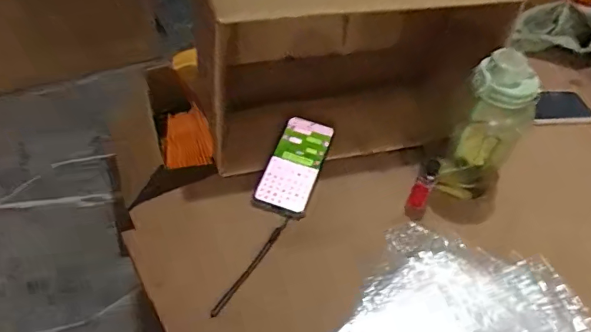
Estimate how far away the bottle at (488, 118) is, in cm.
62.8
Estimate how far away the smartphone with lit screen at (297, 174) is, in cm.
68.4
